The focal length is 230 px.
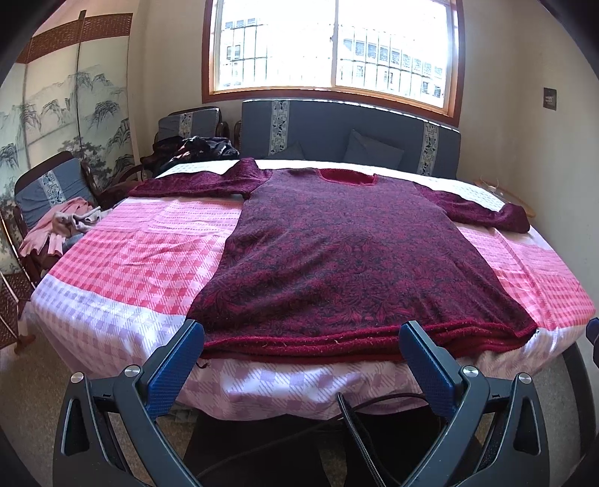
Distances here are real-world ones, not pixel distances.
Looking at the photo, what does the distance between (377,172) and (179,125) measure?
4.977 feet

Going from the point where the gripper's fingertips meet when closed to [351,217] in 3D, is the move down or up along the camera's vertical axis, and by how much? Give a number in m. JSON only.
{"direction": "up", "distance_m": 0.098}

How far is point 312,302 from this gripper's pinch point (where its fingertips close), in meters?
0.114

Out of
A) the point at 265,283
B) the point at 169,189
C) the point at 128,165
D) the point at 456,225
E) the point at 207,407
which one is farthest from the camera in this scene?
the point at 128,165

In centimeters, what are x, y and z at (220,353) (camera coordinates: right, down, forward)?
(-7.3, 9.2, 18.9)

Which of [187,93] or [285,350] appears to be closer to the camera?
[285,350]

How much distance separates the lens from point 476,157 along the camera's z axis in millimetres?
1365

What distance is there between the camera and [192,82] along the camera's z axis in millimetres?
1301

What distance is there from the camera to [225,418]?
16.7cm

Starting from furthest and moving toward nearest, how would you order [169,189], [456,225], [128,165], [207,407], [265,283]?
[128,165] → [169,189] → [456,225] → [265,283] → [207,407]

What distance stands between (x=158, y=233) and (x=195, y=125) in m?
1.444

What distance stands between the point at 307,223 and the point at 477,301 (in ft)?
0.915

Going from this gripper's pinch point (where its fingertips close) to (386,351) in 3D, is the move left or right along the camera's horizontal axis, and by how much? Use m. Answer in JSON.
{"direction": "right", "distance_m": 0.078}

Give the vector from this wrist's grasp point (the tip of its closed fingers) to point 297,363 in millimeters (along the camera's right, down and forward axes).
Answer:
(-2, 64, 61)

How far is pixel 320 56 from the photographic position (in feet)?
4.298

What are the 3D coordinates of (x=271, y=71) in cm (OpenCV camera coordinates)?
(-23.4, -147.8, 143.2)

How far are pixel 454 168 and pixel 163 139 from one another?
211.6 centimetres

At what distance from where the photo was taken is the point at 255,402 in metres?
0.168

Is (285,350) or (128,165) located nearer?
(285,350)

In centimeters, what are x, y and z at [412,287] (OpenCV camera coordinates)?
(13.0, 3.9, 24.4)

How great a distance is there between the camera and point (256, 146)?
4.663 feet

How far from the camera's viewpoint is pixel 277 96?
1.364m

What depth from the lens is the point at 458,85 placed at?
1.085 m

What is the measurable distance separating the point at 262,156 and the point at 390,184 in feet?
3.707

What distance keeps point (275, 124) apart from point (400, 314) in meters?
1.481

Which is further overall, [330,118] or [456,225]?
[330,118]

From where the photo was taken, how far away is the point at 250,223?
0.370 metres
